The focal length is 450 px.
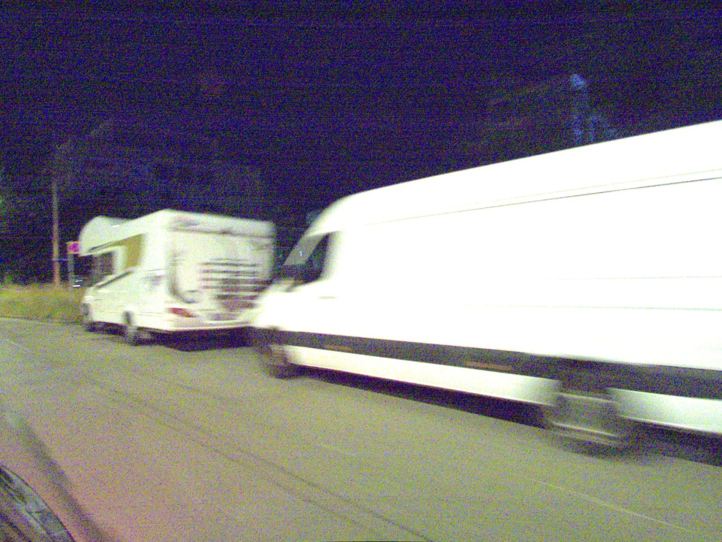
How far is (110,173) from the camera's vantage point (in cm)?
4900

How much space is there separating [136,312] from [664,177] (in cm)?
969

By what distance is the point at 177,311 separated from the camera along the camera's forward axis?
28.5 feet

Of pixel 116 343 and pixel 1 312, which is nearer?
pixel 116 343

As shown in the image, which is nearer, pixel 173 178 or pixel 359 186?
pixel 359 186

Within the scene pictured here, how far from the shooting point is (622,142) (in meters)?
3.65

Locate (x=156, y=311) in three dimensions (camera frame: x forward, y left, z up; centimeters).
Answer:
(901, 400, -77)

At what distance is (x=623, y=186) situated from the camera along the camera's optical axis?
354 cm

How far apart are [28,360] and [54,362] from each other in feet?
1.81

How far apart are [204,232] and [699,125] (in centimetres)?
816

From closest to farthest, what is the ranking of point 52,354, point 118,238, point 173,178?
point 52,354 < point 118,238 < point 173,178

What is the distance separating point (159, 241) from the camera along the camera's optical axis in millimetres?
9000

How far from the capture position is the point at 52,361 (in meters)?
8.07

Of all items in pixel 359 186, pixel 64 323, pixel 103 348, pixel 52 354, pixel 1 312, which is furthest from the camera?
pixel 1 312

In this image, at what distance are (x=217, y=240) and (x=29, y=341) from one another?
5426 millimetres

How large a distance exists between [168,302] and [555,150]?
23.9 feet

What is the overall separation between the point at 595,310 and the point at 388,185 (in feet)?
9.12

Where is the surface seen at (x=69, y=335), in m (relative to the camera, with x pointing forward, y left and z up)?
(11.84, 7.44, -1.59)

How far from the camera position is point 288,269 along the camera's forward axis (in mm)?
6240

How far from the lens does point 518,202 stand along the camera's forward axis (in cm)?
413

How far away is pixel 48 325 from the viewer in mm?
14206

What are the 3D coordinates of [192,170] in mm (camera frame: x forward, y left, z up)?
(55430, 20390, 11796)

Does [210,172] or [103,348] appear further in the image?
[210,172]
